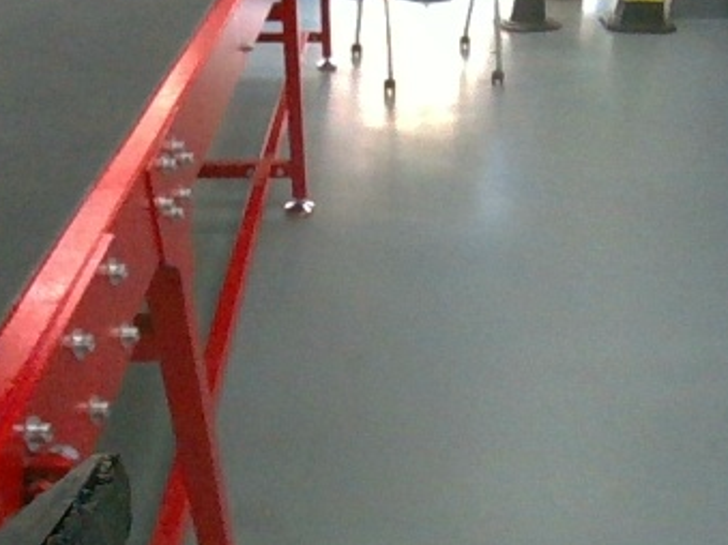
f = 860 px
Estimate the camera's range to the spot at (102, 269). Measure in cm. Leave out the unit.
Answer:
60.7
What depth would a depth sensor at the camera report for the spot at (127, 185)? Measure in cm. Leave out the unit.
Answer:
70.6
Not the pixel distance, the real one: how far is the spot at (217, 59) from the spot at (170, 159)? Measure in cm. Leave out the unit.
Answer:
30.9
